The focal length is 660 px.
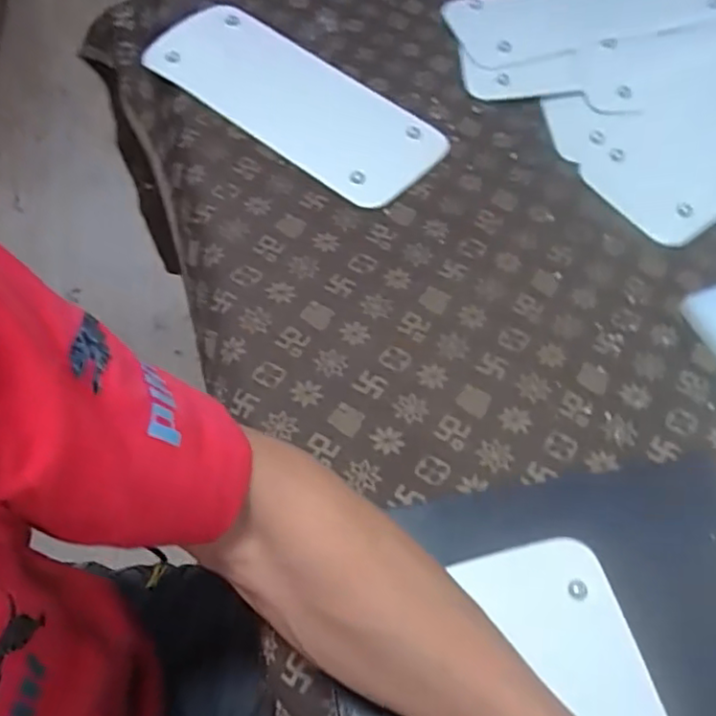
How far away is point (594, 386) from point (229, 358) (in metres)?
0.272

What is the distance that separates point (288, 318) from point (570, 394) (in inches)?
8.60

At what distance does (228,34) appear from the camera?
68.1 cm

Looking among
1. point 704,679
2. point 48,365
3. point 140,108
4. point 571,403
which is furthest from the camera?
point 140,108

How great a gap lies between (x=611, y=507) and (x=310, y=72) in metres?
0.485

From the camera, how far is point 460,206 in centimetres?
57.7

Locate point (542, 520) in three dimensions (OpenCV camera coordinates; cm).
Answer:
(12.1, 10.7, 41.8)

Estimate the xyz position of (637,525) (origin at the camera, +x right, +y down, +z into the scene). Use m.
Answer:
(0.181, 0.109, 0.413)

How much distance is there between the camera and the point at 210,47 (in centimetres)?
66.5

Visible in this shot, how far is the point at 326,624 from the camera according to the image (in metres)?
0.307

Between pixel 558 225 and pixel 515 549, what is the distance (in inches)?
11.52

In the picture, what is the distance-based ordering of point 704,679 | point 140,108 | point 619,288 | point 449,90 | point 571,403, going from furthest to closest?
1. point 140,108
2. point 449,90
3. point 619,288
4. point 571,403
5. point 704,679

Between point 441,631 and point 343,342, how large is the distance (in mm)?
252

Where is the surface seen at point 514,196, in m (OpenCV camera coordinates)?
(0.135, -0.137, 0.586)

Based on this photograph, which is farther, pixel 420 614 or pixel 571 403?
pixel 571 403

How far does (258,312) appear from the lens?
1.667 ft

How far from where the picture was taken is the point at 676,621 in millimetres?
384

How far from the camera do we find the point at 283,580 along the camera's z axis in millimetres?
309

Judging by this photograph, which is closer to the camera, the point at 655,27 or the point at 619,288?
the point at 619,288

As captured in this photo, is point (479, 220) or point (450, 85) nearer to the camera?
point (479, 220)

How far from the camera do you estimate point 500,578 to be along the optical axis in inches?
15.43

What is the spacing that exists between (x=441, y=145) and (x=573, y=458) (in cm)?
31.5

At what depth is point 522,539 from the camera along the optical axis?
0.410 meters
